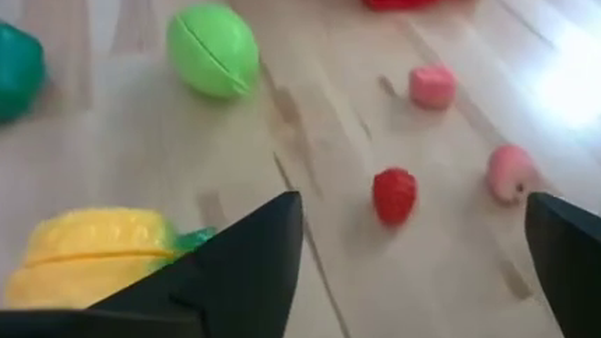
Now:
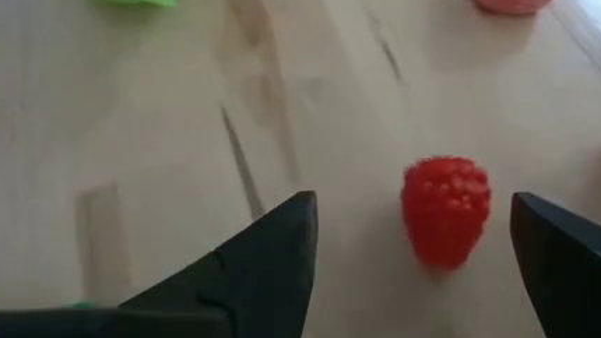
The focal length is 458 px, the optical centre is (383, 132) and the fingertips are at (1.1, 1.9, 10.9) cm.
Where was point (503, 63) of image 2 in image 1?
[428, 133]
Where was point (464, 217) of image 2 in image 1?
[404, 198]
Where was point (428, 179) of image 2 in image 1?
[385, 180]
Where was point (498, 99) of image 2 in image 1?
[424, 150]
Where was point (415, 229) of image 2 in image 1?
[378, 206]
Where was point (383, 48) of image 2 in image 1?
[362, 124]
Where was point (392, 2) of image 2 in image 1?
[366, 100]
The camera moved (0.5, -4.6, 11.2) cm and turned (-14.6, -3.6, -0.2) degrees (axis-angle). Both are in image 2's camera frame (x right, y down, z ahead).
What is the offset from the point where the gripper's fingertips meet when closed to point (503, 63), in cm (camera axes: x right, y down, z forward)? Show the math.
In image 1: (428, 133)
Lens distortion: small
With the camera's turn undone = (428, 133) rotated by (14.6, 3.6, 0.2) degrees = (460, 13)
Disparity in y = 13 - 63 = -50 px
Pixels from centre = 13 - 132 = -119 px
Depth = (focal length * move down - pixels from centre * move ahead) / disparity = (458 * (-4.6) - (-119) * 11.2) / (-50) = (-2106.8 - (-1332.8)) / (-50) = -774 / (-50) = 15.5 cm
Right of the camera = (x - centre x) * depth / focal length = (503 - 383) * 15.5 / 458 = 4.1 cm
Down from the camera = (y - centre y) * depth / focal length = (63 - 132) * 15.5 / 458 = -2.3 cm
From the fingertips = (right, down, depth) - fingertips = (4.1, -2.3, 15.5) - (1.1, 1.9, 10.9) = (3.0, -4.2, 4.6) cm
Is that point where the fingertips would close? no
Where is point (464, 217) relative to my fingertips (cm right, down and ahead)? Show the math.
In image 1: (404, 198)
Lens distortion: small
With the camera's turn undone = (404, 198) rotated by (14.6, 3.6, 0.2) degrees = (433, 81)
Disparity in y = 81 - 217 = -136 px
Pixels from centre = 81 - 132 = -51 px
Depth = (focal length * move down - pixels from centre * move ahead) / disparity = (458 * (-4.6) - (-51) * 11.2) / (-136) = (-2106.8 - (-571.2)) / (-136) = -1535.6 / (-136) = 11.3 cm
Right of the camera = (x - centre x) * depth / focal length = (464 - 383) * 11.3 / 458 = 2.0 cm
Down from the camera = (y - centre y) * depth / focal length = (217 - 132) * 11.3 / 458 = 2.1 cm
From the fingertips = (right, down, depth) - fingertips = (2.0, 2.1, 11.3) - (1.1, 1.9, 10.9) = (0.9, 0.2, 0.4) cm
Is that point where the fingertips would close? yes
